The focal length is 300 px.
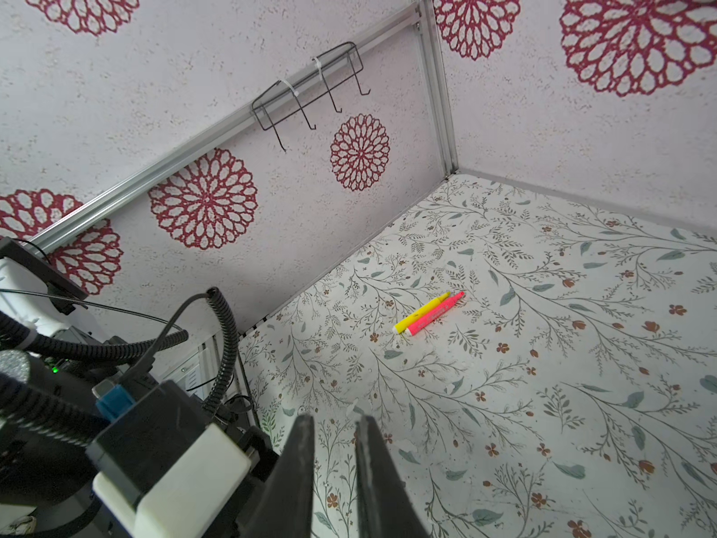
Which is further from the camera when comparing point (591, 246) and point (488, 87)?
point (488, 87)

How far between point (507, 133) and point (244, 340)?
2.421 ft

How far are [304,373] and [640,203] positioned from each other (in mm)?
660

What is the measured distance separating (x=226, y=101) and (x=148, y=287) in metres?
0.392

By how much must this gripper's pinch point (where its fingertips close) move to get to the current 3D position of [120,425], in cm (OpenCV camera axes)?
(-7.2, 0.1, 0.2)

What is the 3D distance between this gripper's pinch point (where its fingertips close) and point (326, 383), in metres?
0.459

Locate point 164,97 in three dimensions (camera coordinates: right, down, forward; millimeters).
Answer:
(-341, -281, 496)

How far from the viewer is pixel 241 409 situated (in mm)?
541

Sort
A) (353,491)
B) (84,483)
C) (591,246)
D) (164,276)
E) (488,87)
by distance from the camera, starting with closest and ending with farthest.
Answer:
1. (353,491)
2. (84,483)
3. (591,246)
4. (164,276)
5. (488,87)

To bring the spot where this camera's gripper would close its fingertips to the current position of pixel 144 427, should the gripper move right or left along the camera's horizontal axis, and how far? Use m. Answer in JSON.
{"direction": "left", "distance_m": 0.066}

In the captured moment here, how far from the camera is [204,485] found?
9.7 cm

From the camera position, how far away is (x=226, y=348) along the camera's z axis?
197 millimetres

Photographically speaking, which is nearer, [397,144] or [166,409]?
[166,409]

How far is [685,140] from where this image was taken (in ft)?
1.542

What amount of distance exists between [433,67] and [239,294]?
69.3 cm

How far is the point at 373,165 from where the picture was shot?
0.768m

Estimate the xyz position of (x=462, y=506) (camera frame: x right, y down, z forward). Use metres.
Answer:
(0.118, 0.255, 0.360)

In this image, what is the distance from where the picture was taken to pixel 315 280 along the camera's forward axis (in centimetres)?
81.0

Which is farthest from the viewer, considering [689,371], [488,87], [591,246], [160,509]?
[488,87]

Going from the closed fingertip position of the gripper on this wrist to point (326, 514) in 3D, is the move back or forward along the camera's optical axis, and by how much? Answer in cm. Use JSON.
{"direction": "back", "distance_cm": 3.6}

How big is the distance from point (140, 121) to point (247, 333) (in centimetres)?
45.8

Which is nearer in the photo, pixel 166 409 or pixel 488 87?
pixel 166 409

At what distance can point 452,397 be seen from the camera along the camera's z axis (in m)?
0.444

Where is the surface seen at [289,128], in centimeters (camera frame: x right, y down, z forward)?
(-14.8, -28.0, 62.5)

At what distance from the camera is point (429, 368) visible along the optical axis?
0.484m

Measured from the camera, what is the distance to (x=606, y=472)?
1.123ft

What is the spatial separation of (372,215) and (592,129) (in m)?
0.475
